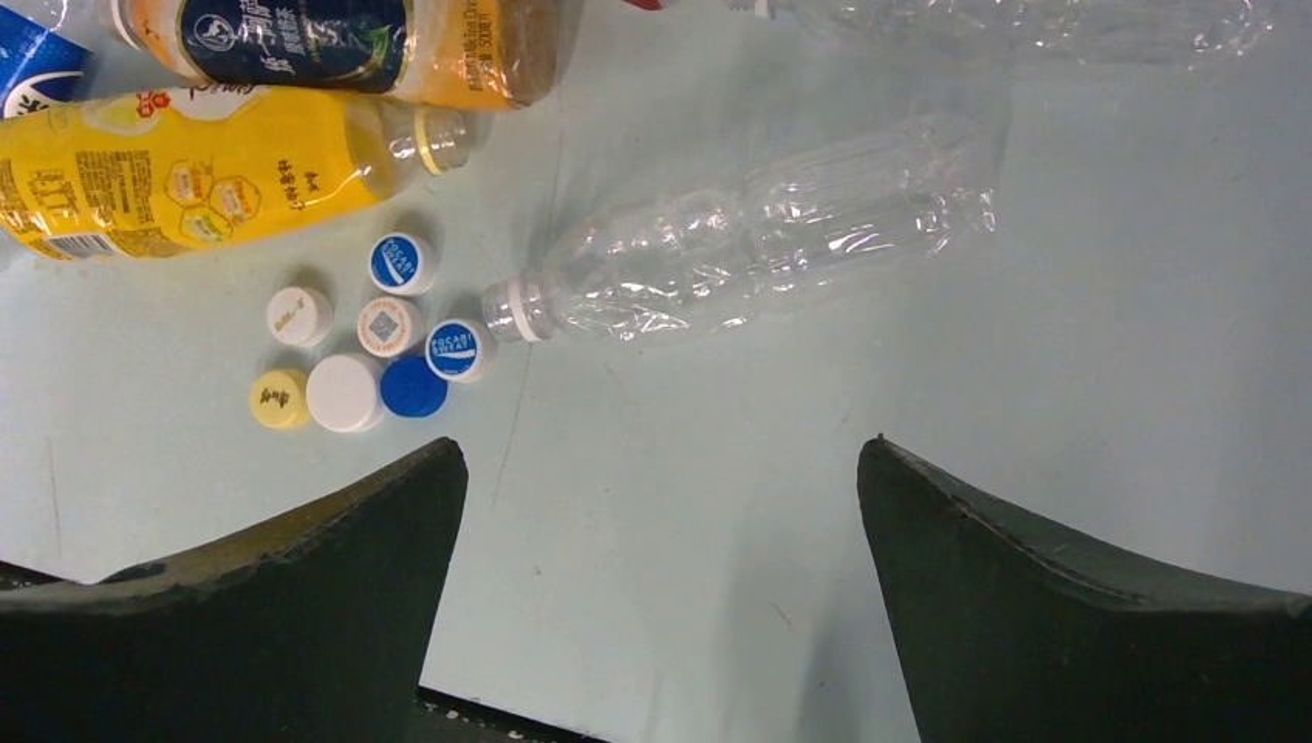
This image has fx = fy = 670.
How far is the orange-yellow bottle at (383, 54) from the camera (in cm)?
31.1
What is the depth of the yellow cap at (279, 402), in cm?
33.5
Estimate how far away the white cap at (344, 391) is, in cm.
33.1
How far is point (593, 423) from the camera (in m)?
0.319
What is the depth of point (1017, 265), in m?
0.293
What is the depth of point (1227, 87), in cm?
28.3
